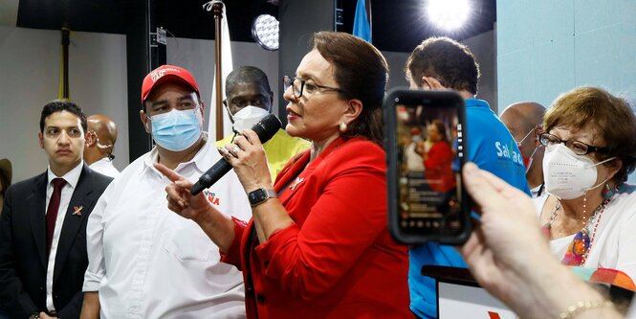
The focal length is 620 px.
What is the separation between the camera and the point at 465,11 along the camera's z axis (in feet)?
22.2

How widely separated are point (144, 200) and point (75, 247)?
3.07 feet

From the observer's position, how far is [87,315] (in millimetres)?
2412

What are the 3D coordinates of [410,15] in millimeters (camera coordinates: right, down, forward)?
(1086, -1680, 7250)

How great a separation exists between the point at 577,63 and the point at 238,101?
5.53ft

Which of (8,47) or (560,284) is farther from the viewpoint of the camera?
(8,47)

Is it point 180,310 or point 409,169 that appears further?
point 180,310

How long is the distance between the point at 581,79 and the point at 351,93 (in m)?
1.69

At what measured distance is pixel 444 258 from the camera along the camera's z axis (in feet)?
6.95

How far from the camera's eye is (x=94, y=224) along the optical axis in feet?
7.90

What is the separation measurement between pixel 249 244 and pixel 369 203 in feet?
1.35

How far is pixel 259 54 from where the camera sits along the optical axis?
312 inches

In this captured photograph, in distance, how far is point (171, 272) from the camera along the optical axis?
2021 millimetres

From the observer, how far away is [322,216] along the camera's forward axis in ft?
4.42

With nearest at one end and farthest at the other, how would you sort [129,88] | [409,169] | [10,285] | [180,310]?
[409,169], [180,310], [10,285], [129,88]

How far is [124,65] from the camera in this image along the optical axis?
786 centimetres

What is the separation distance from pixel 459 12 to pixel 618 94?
4300 mm

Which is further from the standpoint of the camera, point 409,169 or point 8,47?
point 8,47

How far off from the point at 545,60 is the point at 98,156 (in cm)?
337

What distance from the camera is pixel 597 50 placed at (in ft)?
9.04

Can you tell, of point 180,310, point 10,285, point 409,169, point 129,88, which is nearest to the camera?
point 409,169

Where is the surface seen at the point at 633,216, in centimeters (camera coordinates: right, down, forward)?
(91, 17, 178)

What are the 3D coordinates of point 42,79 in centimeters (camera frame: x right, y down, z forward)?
(-336, -97, 754)
